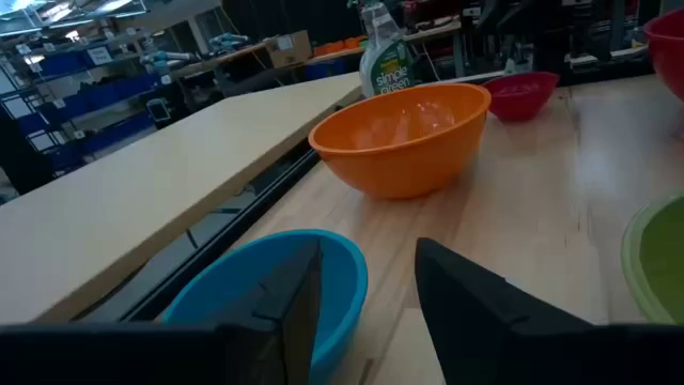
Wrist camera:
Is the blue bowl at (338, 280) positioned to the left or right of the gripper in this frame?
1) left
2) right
1) left
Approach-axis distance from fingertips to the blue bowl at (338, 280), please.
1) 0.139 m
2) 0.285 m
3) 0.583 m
1) 0.139 m
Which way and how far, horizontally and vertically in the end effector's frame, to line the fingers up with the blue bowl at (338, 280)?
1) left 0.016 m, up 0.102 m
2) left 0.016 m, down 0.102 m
2) left 0.016 m, down 0.102 m
